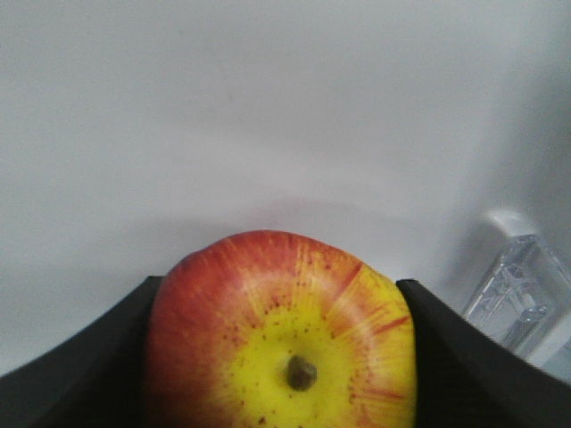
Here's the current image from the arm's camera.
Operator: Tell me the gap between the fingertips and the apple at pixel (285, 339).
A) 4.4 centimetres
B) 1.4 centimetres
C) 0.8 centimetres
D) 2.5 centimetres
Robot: D
